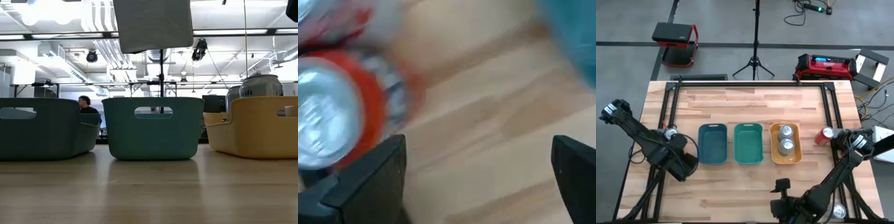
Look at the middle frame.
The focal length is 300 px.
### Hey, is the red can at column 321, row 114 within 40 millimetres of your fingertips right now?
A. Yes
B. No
B

